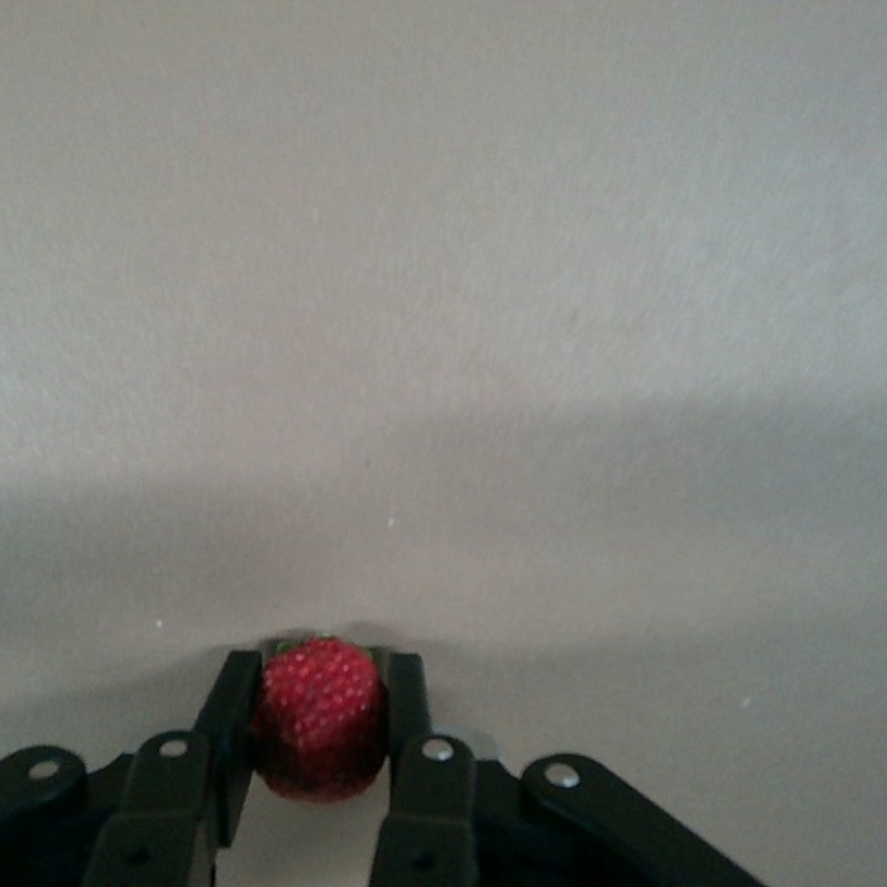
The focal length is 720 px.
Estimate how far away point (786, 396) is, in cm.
16.4
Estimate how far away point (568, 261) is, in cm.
16.1
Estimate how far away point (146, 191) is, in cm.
15.8
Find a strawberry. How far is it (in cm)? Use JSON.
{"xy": [318, 716], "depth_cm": 13.8}
